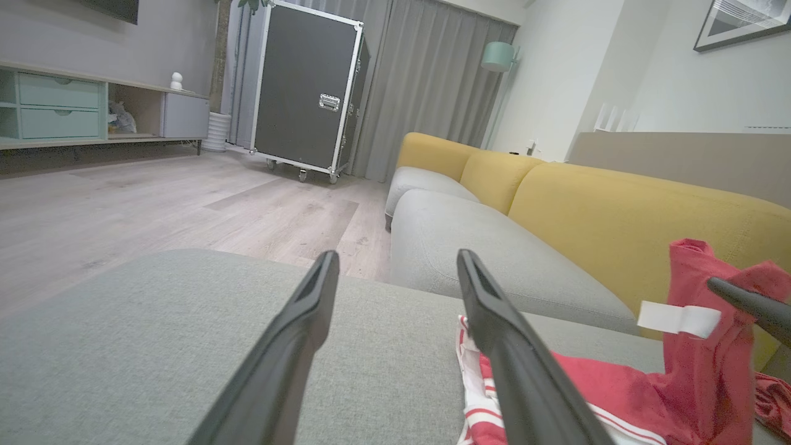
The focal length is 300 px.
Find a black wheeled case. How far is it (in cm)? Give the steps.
Location: (305, 86)
Edges: (258, 85), (349, 101)
Apparent size = sqrt((349 - 258)^2 + (101 - 85)^2) = 92 px
True size ≈ 71.8 cm
Distance from the camera = focal length * true size / apparent size = 300 * 71.8 / 92 = 234.1 cm
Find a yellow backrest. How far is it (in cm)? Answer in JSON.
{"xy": [618, 203], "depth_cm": 93.1}
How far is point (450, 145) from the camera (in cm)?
278.5
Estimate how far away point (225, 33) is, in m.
2.623
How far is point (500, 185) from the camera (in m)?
1.860
